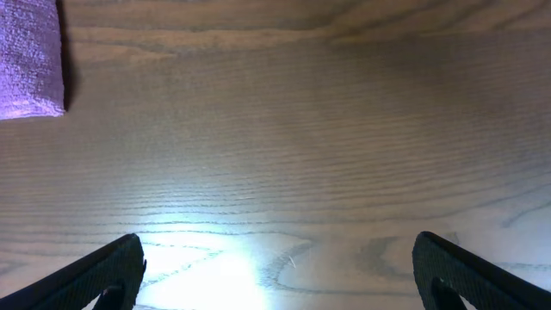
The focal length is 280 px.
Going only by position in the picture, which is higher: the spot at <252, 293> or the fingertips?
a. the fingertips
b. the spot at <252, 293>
a.
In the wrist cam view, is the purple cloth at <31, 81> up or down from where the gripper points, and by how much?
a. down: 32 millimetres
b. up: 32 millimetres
b.
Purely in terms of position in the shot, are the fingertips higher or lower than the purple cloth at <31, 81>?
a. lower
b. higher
a.
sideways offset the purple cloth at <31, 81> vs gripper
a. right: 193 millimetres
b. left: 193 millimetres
b.
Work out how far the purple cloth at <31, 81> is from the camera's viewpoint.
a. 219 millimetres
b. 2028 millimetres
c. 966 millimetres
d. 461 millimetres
a.
